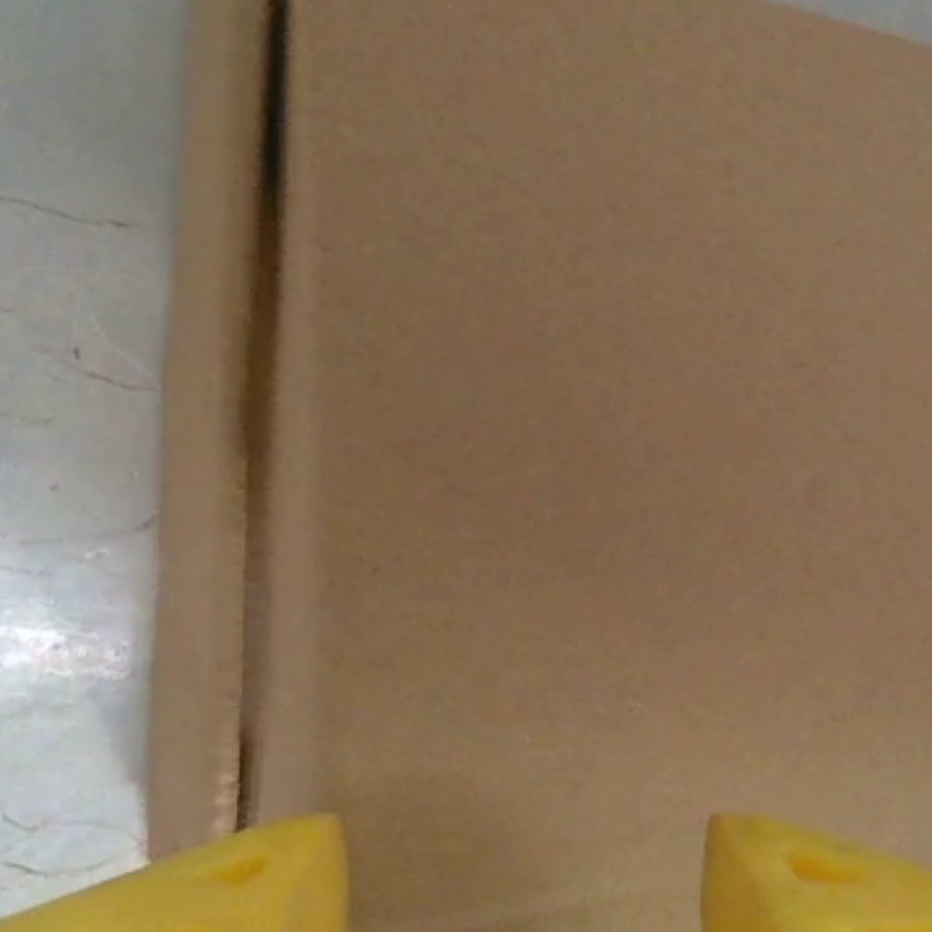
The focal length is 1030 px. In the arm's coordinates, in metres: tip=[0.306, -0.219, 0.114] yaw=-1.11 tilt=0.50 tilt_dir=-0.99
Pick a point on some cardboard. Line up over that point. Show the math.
Cardboard: pixel (826, 425)
Going straight down, the gripper lands at: (391, 688)
Offset right in the picture: about 0.071 m
Offset up in the picture: about 0.017 m
Picture right, in the arm's axes = (cos(yaw), sin(yaw)) = (cos(-1.11), sin(-1.11)) = (0.445, -0.896)
Picture up, in the arm's axes = (-sin(yaw), cos(yaw)) = (0.896, 0.445)
Move = offset right * picture right + offset up * picture up = 0.071 * (0.445, -0.896) + 0.017 * (0.896, 0.445) = (0.047, -0.056) m
Goal = tip + move = (0.306, -0.219) + (0.047, -0.056) = (0.353, -0.275) m
Length of the move = sqrt(0.047^2 + (-0.056)^2) = 0.073 m
Lined up to begin with (within 0.02 m)? 0.073 >= 0.02, so no
